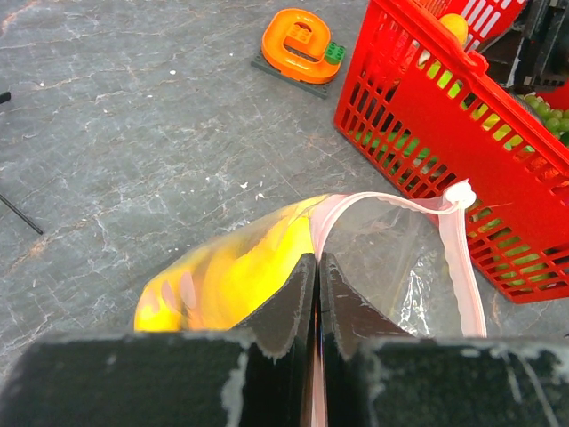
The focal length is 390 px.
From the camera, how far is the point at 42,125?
0.480 meters

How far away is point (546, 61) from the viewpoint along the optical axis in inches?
14.83

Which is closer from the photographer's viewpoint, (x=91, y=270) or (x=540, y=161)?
(x=540, y=161)

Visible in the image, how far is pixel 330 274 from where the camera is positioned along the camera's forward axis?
120 millimetres

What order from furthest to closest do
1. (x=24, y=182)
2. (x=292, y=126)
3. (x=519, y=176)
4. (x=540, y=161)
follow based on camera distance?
1. (x=292, y=126)
2. (x=24, y=182)
3. (x=519, y=176)
4. (x=540, y=161)

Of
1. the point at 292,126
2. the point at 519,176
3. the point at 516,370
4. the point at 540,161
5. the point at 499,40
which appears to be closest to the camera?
the point at 516,370

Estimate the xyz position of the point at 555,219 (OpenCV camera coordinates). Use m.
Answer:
(0.284, 0.006, 0.375)

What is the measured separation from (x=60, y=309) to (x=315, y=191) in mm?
316

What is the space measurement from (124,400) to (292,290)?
0.078m

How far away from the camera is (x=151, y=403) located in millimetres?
31

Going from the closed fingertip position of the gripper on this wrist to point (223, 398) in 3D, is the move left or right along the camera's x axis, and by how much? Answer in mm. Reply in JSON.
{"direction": "left", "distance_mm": 18}

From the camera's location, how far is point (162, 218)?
0.461 m

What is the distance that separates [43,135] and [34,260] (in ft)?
0.505

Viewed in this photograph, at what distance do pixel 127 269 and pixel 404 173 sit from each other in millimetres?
366

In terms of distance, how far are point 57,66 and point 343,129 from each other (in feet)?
1.266

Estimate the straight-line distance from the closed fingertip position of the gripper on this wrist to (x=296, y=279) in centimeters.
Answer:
3.4

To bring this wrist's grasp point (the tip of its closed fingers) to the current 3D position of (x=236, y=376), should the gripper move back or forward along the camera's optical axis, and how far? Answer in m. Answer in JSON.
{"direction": "back", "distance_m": 0.115}

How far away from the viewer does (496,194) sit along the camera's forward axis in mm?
415

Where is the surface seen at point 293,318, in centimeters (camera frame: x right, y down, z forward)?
(0.2, 2.4, 8.8)

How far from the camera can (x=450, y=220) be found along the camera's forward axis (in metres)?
0.203

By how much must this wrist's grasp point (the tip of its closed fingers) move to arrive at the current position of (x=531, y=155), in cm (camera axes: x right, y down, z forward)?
(22.8, -7.6, 20.3)

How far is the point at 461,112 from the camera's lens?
0.389m

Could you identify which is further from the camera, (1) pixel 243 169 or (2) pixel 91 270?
(1) pixel 243 169

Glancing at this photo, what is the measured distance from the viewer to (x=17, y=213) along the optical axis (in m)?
0.417

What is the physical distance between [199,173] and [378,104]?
0.242 m

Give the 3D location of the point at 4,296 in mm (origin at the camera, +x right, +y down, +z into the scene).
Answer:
(-266, 80, 392)
